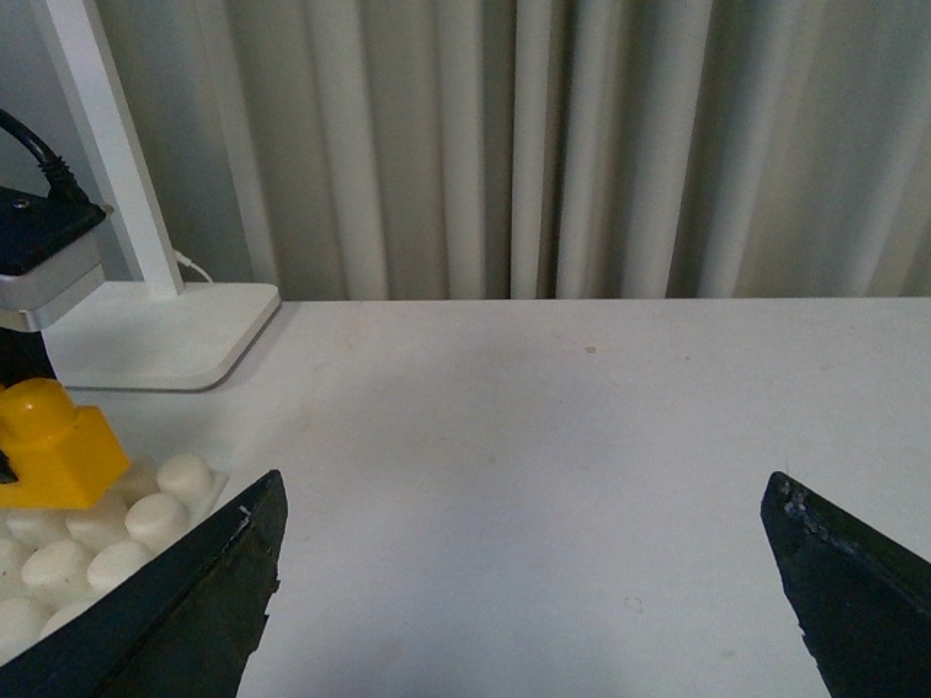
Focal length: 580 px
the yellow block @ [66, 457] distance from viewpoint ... 9.1 inches
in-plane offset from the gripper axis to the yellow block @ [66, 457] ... 6.7 inches to the left; 3.2 inches down
